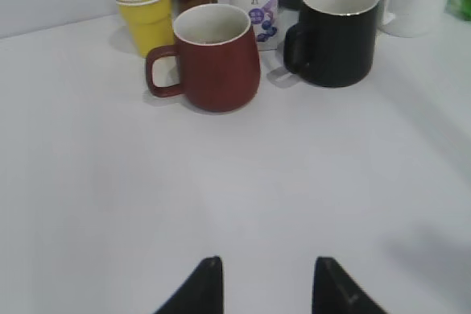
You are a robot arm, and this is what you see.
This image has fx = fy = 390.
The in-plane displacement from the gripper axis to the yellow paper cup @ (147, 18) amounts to 13 cm left and 8 cm up.
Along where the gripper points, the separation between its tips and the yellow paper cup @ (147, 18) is 39 cm.
